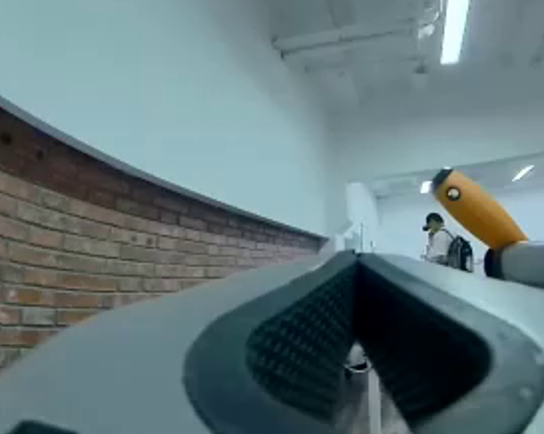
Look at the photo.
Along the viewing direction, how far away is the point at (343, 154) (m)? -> 3.788 m from the camera.
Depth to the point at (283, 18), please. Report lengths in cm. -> Approximately 230.3 cm.
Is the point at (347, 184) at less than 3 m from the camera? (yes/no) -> no
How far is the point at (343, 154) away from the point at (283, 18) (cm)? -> 196.9 cm
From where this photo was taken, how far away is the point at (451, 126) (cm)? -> 319.4 cm, roughly.
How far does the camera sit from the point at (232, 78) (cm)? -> Around 166.1 cm.
